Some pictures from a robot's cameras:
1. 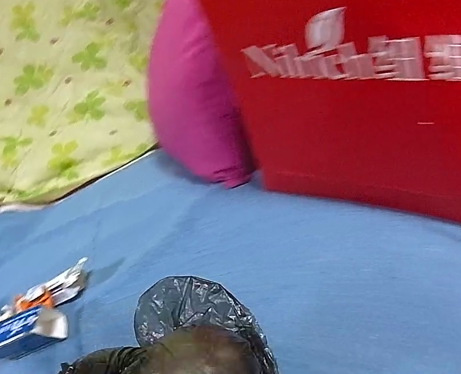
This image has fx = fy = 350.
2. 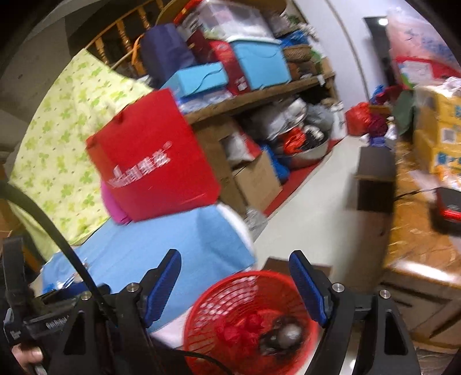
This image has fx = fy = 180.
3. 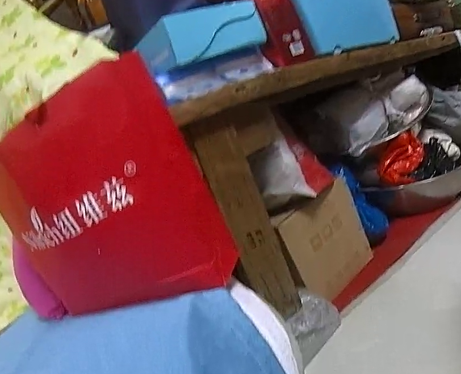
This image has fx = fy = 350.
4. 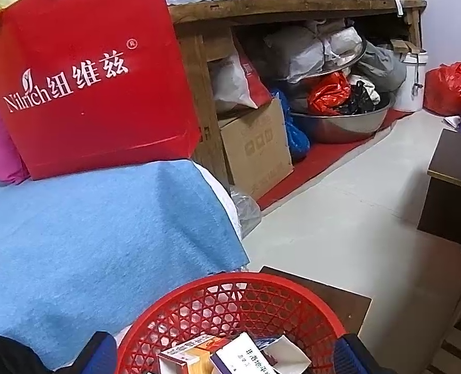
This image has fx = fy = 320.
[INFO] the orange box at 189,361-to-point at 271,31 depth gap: 81 cm.
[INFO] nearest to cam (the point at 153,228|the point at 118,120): The point at 153,228.
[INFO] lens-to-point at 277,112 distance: 106 cm.
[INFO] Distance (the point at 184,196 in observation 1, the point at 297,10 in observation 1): 32 cm.
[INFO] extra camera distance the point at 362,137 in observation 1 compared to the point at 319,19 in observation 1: 6 cm.
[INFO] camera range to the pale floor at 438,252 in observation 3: 93 cm.
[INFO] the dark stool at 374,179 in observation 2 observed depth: 57 cm.
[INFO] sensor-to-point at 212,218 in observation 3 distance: 46 cm.
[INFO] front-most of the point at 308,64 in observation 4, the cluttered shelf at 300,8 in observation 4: The cluttered shelf at 300,8 in observation 4.
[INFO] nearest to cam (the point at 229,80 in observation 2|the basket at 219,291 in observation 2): The basket at 219,291 in observation 2.
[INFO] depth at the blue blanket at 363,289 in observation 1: 27 cm.
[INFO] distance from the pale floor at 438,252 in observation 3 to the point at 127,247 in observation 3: 92 cm.
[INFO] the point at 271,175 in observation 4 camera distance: 111 cm.
